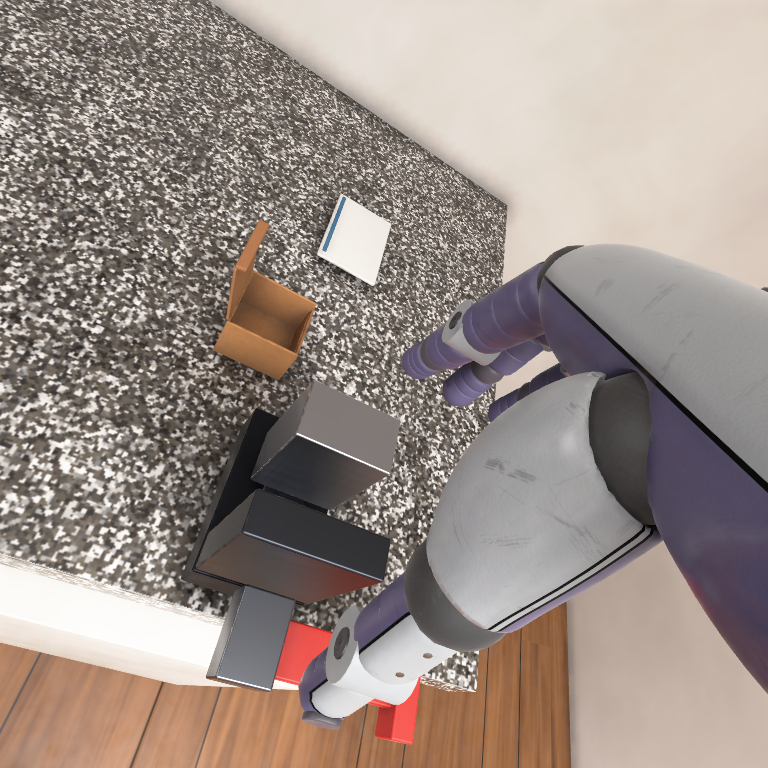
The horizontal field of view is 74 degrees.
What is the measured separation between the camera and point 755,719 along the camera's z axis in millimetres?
1210

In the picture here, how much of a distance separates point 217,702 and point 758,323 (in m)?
1.41

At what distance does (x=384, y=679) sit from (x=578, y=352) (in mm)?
86

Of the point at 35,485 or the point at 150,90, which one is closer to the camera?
the point at 35,485

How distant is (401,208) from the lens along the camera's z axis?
2.792 feet

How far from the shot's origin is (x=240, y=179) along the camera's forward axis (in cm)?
69.5

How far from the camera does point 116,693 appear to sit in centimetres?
109.3

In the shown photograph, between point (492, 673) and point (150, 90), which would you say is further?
point (492, 673)

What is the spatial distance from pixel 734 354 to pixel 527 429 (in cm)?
3.1

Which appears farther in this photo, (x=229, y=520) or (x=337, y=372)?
(x=337, y=372)

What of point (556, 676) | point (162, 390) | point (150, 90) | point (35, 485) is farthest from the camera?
point (556, 676)

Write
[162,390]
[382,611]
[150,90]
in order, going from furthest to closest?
1. [150,90]
2. [162,390]
3. [382,611]

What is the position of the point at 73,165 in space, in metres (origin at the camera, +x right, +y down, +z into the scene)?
(-0.351, -0.247, 0.574)

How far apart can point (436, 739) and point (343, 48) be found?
164.2 cm

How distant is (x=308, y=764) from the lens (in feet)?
3.98

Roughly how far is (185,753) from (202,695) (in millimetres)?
109

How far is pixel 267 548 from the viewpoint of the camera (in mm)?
318

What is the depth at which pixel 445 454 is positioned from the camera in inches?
26.01

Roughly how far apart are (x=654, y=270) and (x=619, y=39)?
913mm

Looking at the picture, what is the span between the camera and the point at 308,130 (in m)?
0.82

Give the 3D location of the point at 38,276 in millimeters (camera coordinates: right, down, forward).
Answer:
(-339, -106, 499)

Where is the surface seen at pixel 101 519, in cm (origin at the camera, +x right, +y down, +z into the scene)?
(-24.2, 11.6, 43.5)

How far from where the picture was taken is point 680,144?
0.89 meters
